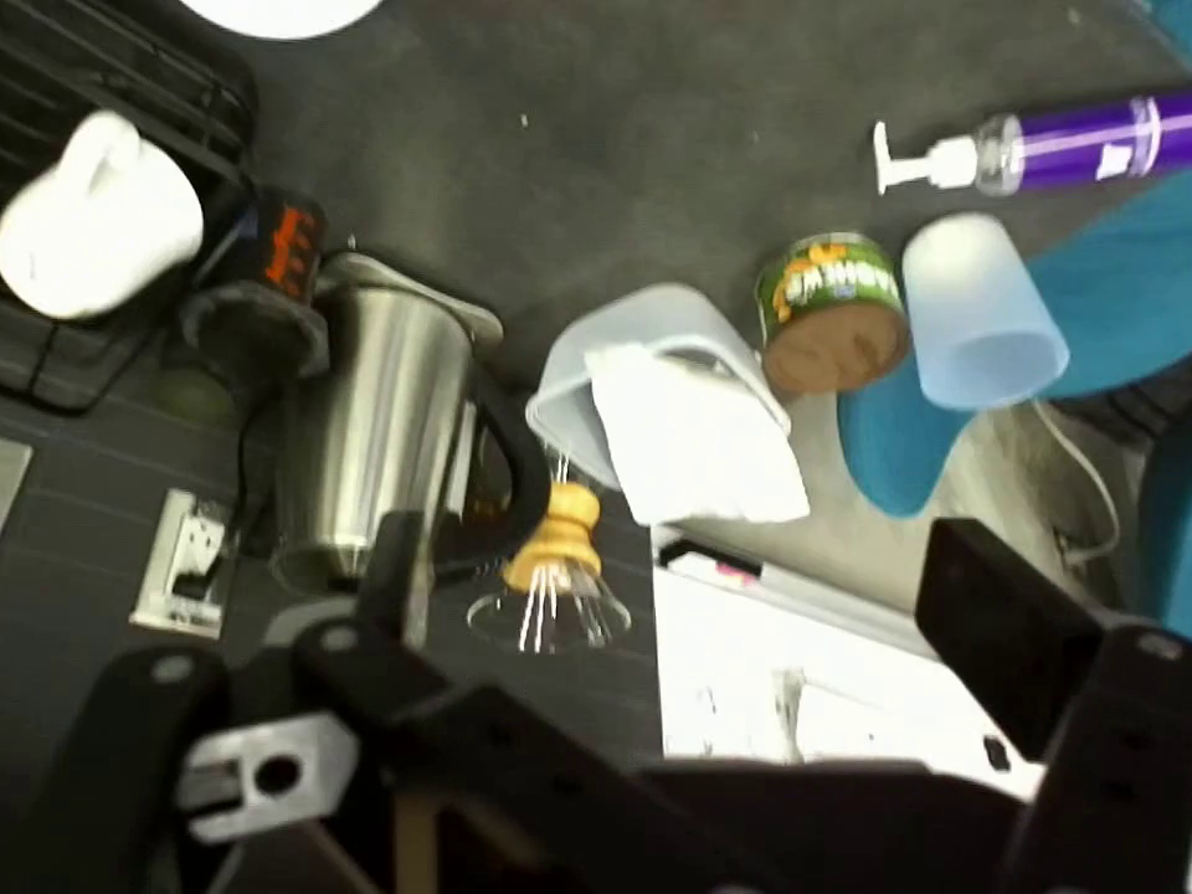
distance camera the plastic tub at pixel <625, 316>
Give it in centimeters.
73.4 cm

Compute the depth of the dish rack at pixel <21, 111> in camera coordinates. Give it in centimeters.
56.9 cm

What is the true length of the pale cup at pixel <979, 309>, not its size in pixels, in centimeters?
14.3 cm

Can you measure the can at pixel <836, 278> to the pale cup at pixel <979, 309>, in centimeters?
9.6 cm

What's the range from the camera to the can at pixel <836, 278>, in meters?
0.662 m

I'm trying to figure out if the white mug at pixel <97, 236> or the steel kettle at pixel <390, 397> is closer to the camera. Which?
The white mug

